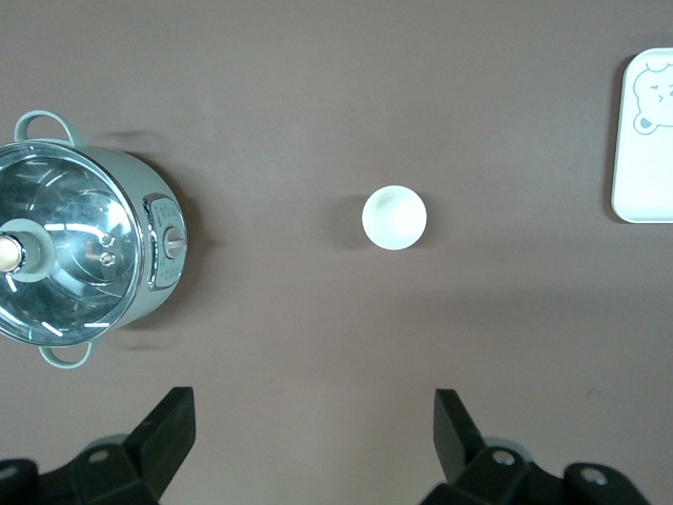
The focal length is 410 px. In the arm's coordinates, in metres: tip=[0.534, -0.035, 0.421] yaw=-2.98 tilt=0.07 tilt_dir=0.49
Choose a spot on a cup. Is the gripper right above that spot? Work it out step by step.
Cup: at (393, 213)
Spot straight below the gripper: (351, 267)
Gap right in the picture ≈ 0.057 m
Gap up in the picture ≈ 0.078 m
Picture right, in the arm's axes = (cos(yaw), sin(yaw)) = (cos(-2.98), sin(-2.98)) = (-0.987, -0.161)
Picture up, in the arm's axes = (-sin(yaw), cos(yaw)) = (0.161, -0.987)
Move = gap right * picture right + gap up * picture up = 0.057 * (-0.987, -0.161) + 0.078 * (0.161, -0.987) = (-0.044, -0.086) m
Target = tip + move = (0.534, -0.035) + (-0.044, -0.086) = (0.490, -0.121) m
Distance to move = sqrt((-0.044)^2 + (-0.086)^2) = 0.097 m
Lined up (within 0.02 m)? 0.097 >= 0.02, so no
